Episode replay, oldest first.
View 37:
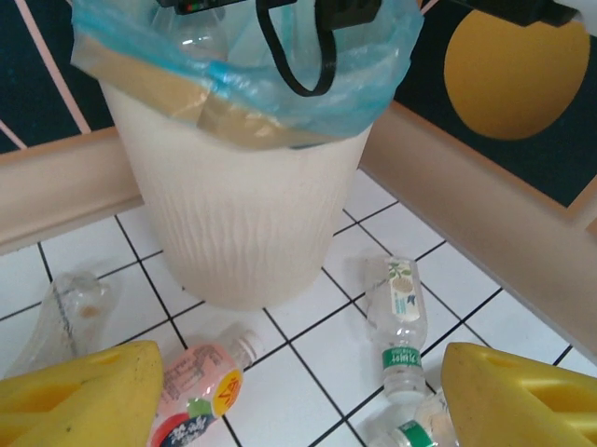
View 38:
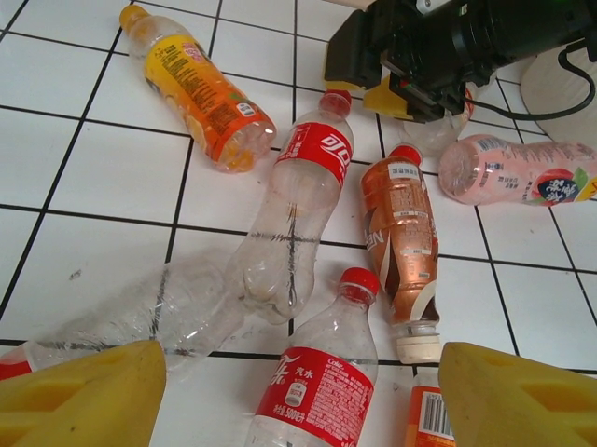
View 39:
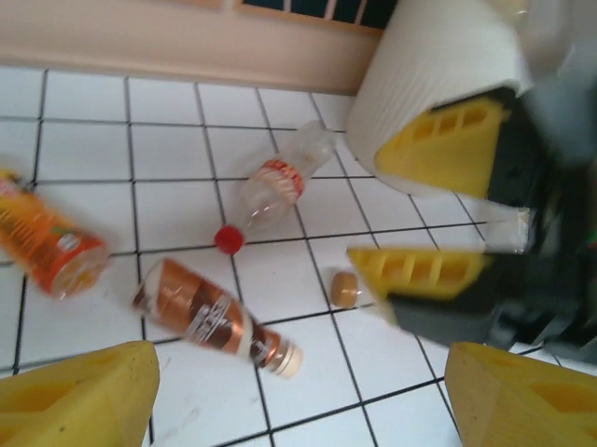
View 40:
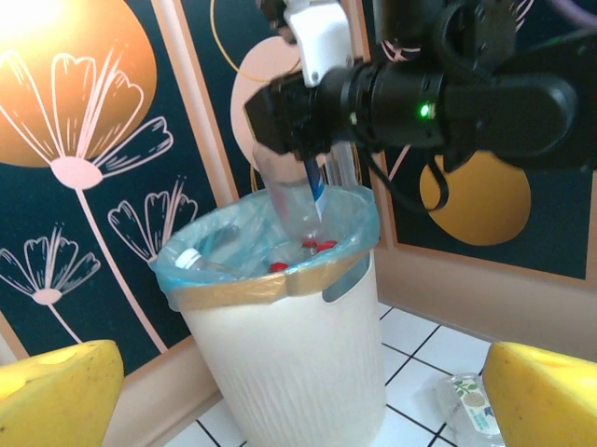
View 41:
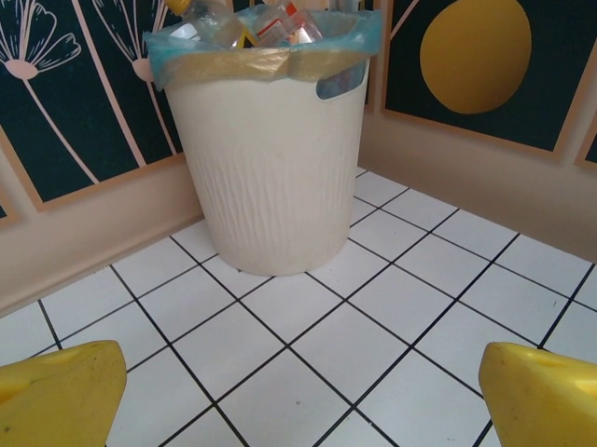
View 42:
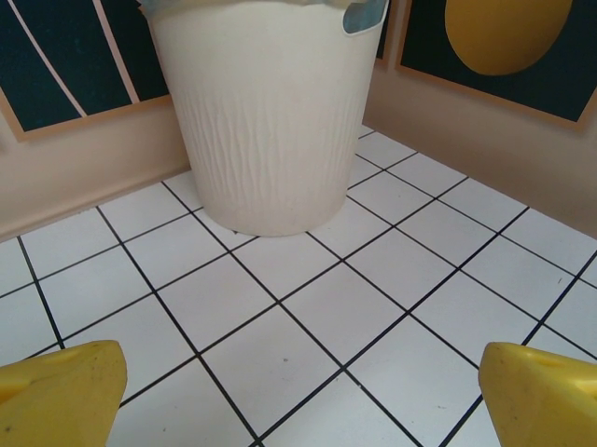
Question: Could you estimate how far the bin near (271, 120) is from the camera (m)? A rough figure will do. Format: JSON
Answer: {"value_m": 0.37}

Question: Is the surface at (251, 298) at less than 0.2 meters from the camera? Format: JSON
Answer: {"value": false}

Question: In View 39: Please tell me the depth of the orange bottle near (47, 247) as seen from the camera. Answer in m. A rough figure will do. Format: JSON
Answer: {"value_m": 0.31}

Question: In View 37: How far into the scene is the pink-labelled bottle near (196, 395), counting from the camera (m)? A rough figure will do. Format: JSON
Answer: {"value_m": 0.32}

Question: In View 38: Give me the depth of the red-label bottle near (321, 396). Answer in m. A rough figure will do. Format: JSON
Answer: {"value_m": 0.21}

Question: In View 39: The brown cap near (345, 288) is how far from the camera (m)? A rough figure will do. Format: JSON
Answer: {"value_m": 0.40}

